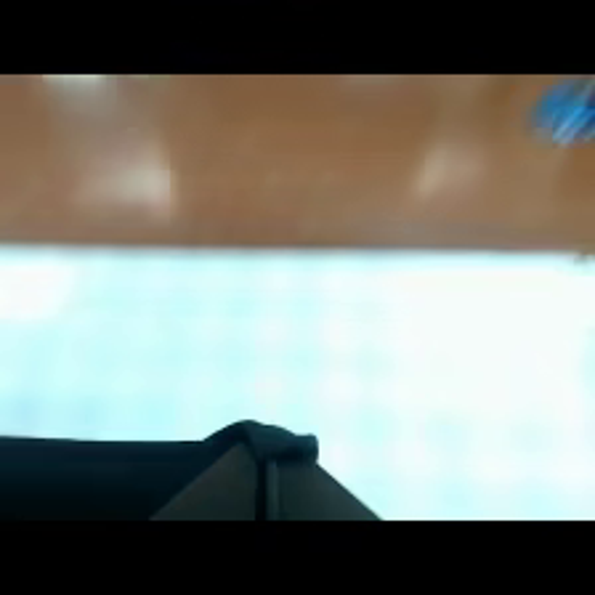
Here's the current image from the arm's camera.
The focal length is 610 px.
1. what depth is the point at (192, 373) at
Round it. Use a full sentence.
The distance from the camera to the point at (192, 373) comes out to 0.70 meters.
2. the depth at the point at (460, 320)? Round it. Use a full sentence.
The z-distance from the camera to the point at (460, 320) is 0.70 meters.
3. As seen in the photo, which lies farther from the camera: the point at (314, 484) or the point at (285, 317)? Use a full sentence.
Comparing how far the point at (314, 484) and the point at (285, 317) are from the camera, the farther is the point at (285, 317).
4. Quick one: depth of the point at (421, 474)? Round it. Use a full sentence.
The point at (421, 474) has a depth from the camera of 0.61 meters.
